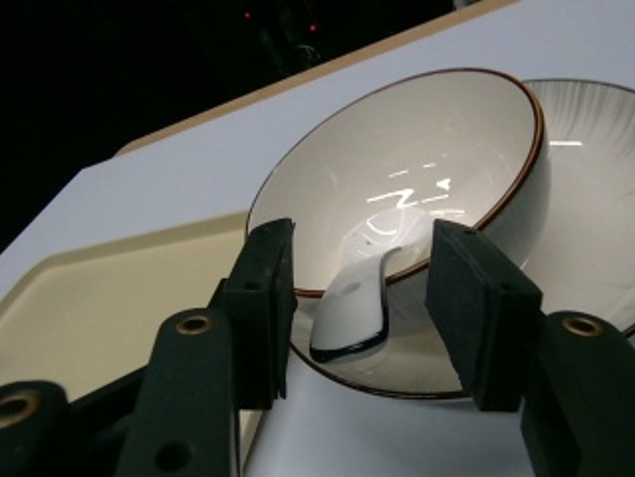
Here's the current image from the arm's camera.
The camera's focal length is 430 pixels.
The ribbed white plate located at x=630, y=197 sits 16.6 cm from the camera.
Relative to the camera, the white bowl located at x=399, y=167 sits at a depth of 19.7 cm.
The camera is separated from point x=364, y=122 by 19.8 cm.
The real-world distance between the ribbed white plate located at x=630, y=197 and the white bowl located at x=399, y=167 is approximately 9.2 cm.
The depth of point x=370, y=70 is 41.4 cm.
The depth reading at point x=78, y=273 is 41.3 cm.
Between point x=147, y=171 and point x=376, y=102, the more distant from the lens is point x=147, y=171.
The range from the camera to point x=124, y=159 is 61.7 cm.
